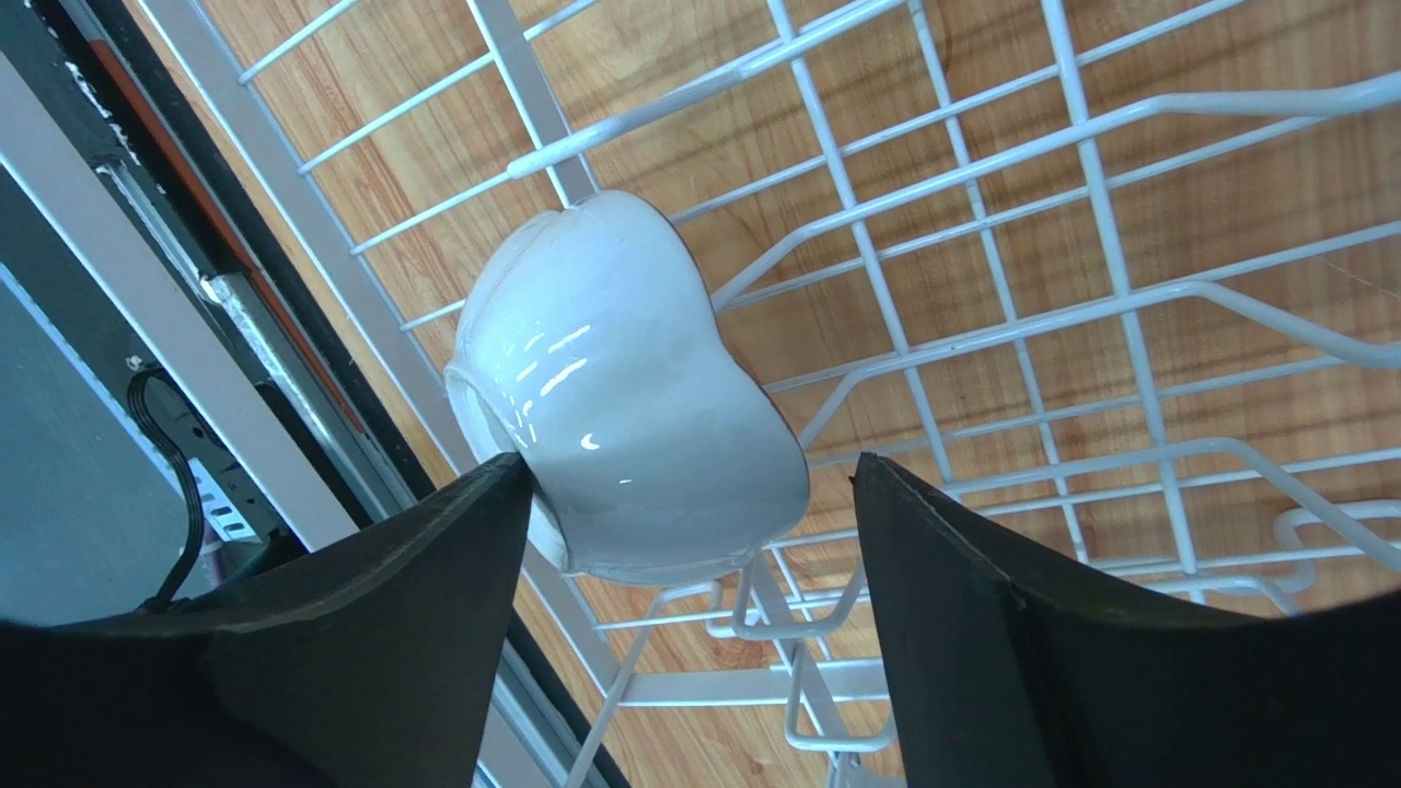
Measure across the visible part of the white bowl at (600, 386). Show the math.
True size ~ 8.2 cm
Edges: (513, 234), (709, 578)
Size in the image = sqrt((709 - 513)**2 + (578 - 234)**2) = 396 px
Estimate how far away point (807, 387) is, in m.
0.238
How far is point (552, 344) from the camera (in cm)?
12.8
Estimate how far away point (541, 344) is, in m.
0.129
